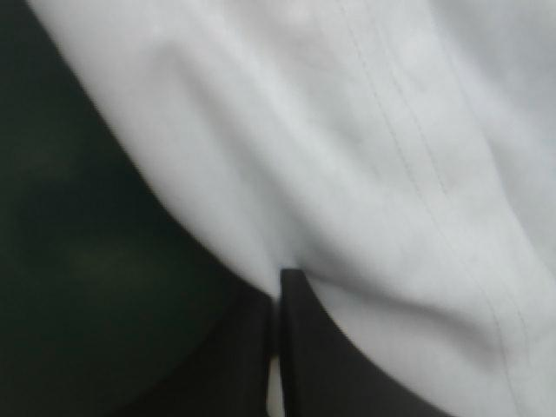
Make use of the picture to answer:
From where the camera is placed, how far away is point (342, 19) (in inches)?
3.91

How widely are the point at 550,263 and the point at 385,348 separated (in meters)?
0.057

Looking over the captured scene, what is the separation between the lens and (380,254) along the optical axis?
114 millimetres

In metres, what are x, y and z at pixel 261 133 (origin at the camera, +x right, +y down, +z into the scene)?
(-0.003, -0.013, 0.101)

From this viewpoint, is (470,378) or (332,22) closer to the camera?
(332,22)

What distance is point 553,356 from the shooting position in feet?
0.449

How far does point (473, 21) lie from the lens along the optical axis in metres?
0.106

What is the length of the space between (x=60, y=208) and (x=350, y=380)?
0.263 ft

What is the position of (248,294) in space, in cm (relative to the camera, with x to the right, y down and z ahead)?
(-0.6, 2.5, 10.0)

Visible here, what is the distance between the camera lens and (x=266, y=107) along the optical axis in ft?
0.333

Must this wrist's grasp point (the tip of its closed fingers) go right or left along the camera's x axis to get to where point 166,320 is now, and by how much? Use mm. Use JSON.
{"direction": "left", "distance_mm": 32}

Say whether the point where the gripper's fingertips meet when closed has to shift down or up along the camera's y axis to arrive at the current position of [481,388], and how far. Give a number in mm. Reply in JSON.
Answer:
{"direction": "down", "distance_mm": 31}

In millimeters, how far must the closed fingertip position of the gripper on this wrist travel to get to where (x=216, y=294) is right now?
18

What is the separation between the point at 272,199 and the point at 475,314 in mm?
69

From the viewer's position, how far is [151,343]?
0.406 ft

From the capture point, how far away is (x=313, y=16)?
98mm

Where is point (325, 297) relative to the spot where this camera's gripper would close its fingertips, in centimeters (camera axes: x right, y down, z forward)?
(1.3, 0.0, 0.2)

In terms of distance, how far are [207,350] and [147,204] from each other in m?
0.046

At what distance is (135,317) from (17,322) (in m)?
0.030

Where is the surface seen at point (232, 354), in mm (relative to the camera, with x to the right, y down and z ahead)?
(-7, 29, 76)

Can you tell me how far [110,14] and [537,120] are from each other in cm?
10.8

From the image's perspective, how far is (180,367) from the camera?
72 mm

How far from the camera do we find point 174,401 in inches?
2.40

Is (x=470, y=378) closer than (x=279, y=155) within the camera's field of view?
No
